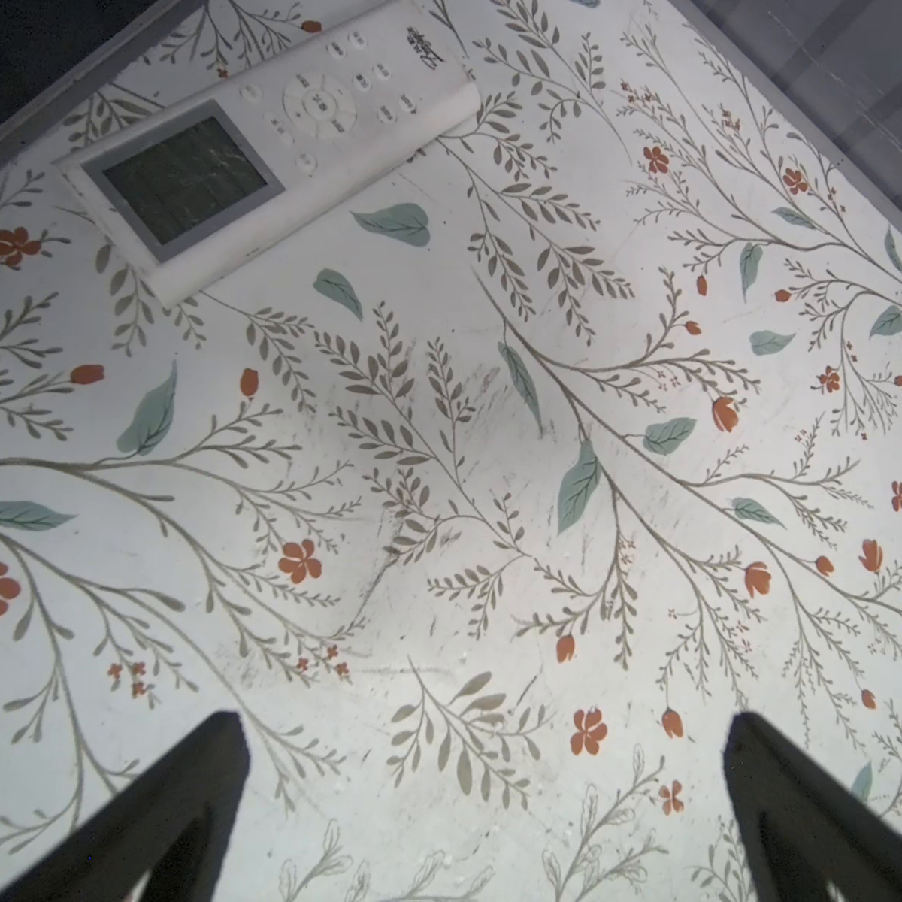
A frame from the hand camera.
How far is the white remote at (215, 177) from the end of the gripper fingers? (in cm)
approx 18.9 centimeters
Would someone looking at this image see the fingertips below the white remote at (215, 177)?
yes
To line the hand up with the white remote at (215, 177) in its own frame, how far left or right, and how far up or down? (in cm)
9.5 centimeters to the left / 8.8 centimeters up
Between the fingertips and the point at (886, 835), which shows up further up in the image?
the fingertips
